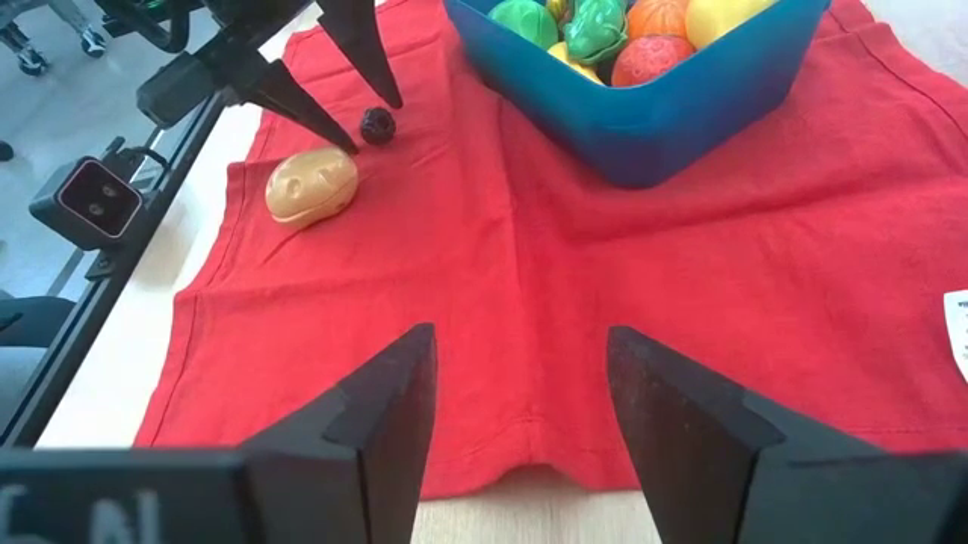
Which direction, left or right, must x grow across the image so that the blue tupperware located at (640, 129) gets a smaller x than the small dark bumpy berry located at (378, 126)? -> left
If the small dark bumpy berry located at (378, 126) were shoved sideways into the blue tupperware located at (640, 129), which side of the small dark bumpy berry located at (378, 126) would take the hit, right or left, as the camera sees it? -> right
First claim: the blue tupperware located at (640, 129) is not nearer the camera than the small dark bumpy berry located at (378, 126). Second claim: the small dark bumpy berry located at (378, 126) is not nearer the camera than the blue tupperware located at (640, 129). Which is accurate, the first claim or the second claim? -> the second claim
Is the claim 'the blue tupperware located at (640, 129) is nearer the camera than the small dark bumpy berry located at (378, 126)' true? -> yes
